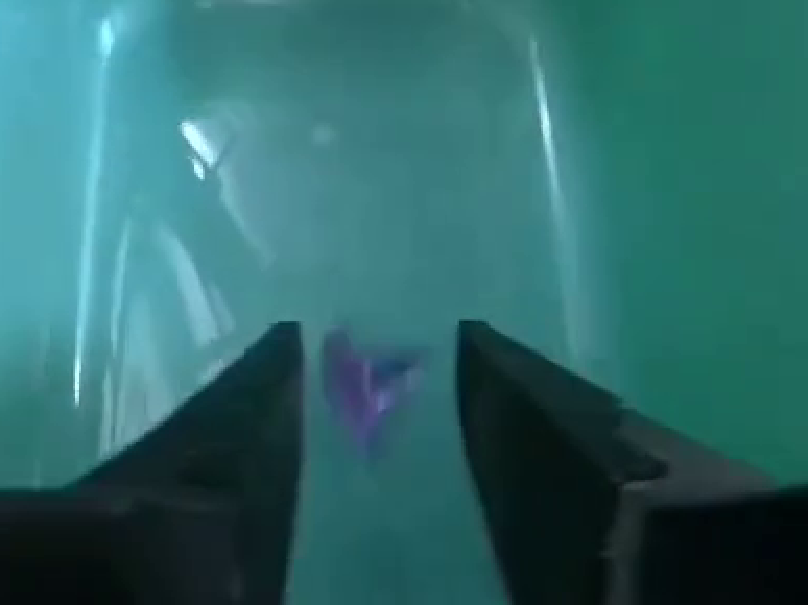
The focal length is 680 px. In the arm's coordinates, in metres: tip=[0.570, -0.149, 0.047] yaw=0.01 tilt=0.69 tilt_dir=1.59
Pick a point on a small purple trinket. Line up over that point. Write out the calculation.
Small purple trinket: pixel (366, 389)
Spot straight below the gripper: (374, 377)
Gap right in the image ~ -0.002 m
Gap up in the image ~ -0.002 m
Image right, in the arm's axes = (cos(yaw), sin(yaw)) = (cos(0.01), sin(0.01)) = (1.000, 0.010)
Image up, in the arm's axes = (-sin(yaw), cos(yaw)) = (-0.010, 1.000)
Move = gap right * image right + gap up * image up = -0.002 * (1.000, 0.010) + (-0.002) * (-0.010, 1.000) = (-0.002, -0.002) m
Goal = tip + move = (0.570, -0.149) + (-0.002, -0.002) = (0.568, -0.151) m
Length of the move = sqrt((-0.002)**2 + (-0.002)**2) = 0.003 m
Already lined up (within 0.02 m)? 0.003 < 0.02, so yes
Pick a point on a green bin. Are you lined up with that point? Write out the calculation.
Green bin: pixel (687, 107)
Spot straight below the gripper: (374, 377)
Gap right in the image ~ 0.060 m
Gap up in the image ~ 0.048 m
Image right, in the arm's axes = (cos(yaw), sin(yaw)) = (cos(0.01), sin(0.01)) = (1.000, 0.010)
Image up, in the arm's axes = (-sin(yaw), cos(yaw)) = (-0.010, 1.000)
Move = gap right * image right + gap up * image up = 0.060 * (1.000, 0.010) + 0.048 * (-0.010, 1.000) = (0.060, 0.049) m
Goal = tip + move = (0.570, -0.149) + (0.060, 0.049) = (0.630, -0.100) m
Length of the move = sqrt(0.060**2 + 0.049**2) = 0.077 m
Lined up (within 0.02 m)? 0.077 >= 0.02, so no
